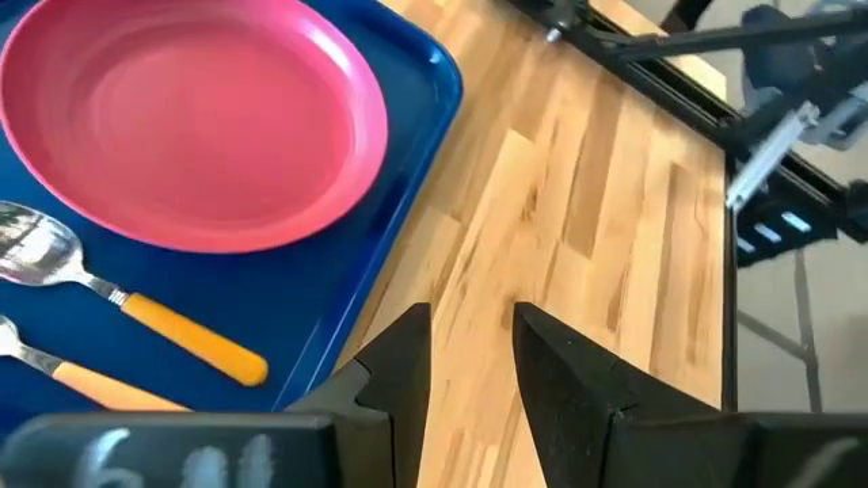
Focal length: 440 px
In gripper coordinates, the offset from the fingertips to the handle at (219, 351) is 15.2 cm left, 10.5 cm down and 14.7 cm forward.
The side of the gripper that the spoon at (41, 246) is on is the left.
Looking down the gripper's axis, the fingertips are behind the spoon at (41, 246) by 14.9 cm.
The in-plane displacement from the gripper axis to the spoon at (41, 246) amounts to 24.9 cm left and 3.3 cm down.
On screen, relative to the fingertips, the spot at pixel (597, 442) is lower.
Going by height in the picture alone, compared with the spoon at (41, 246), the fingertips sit lower.
